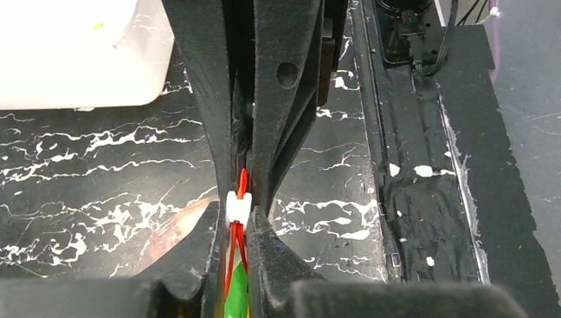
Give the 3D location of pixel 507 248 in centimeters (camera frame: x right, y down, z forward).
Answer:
(20.0, 7.9, 34.9)

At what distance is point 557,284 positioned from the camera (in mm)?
335

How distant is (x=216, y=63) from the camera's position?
13.4 cm

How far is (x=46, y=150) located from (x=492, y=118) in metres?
0.51

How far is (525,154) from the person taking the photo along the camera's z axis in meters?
0.39

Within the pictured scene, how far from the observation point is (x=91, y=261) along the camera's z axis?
0.37m

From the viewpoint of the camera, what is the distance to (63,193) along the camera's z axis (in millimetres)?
409

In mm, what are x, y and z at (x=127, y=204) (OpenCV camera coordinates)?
(-169, 51, 397)

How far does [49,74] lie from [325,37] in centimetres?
33.3

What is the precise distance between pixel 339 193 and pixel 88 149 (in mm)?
298

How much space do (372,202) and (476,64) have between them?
0.655 ft

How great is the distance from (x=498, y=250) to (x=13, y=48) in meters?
0.47

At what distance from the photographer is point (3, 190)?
0.42m

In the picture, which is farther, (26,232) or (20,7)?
(20,7)

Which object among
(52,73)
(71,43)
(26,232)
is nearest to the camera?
(71,43)

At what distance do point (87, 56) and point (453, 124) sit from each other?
0.37m

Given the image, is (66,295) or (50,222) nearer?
(66,295)

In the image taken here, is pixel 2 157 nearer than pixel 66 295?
No

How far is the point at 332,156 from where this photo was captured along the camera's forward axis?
0.40 meters

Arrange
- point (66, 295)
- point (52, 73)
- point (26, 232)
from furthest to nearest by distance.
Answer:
point (26, 232) > point (52, 73) > point (66, 295)

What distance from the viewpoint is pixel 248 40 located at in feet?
0.48

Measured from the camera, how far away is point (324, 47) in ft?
0.51

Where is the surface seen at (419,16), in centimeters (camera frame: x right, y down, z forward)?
(16.1, -16.6, 45.9)
